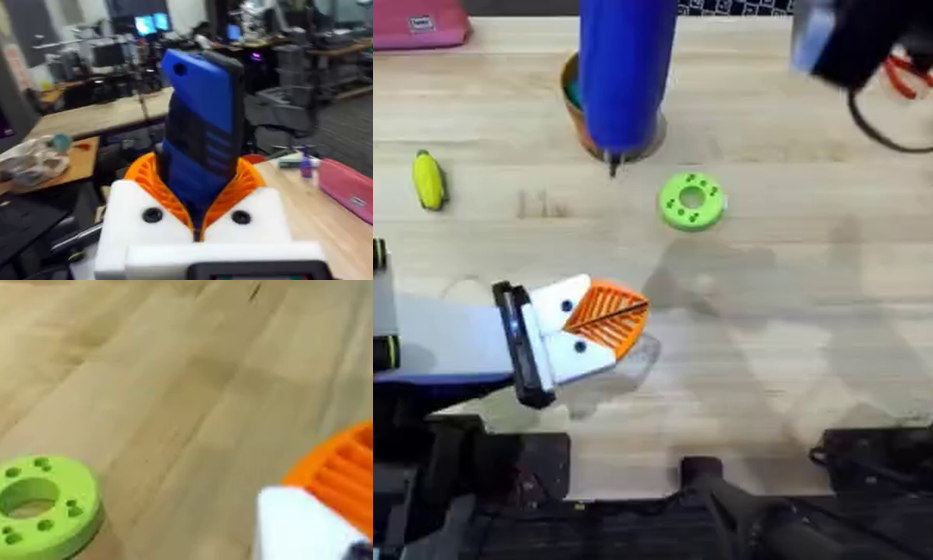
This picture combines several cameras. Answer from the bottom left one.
Input: The surface at <333, 340> vs the surface at <50, 300>, which is nearer the lens?
[1] the surface at <50, 300>
[2] the surface at <333, 340>
Output: 2
Input: What distance separates the surface at <127, 354> from the camera?
[1] 58 cm
[2] 20 cm
[3] 34 cm
Output: 1
Input: which one closer to camera, the surface at <335, 284> or the surface at <209, 502>?
[1] the surface at <335, 284>
[2] the surface at <209, 502>
Output: 2
Input: How far from the camera would you say the surface at <277, 457> is?
[1] 44 cm
[2] 22 cm
[3] 174 cm
[4] 88 cm
Output: 1
Input: Tell me if the surface at <332, 352> is nearer to the camera than 100 cm.
[1] No
[2] Yes
Output: 2
Input: If you measured straight from the surface at <209, 502> to the surface at <127, 354> with a ruler, what would you get?
[1] 22 cm
[2] 14 cm
Output: 1
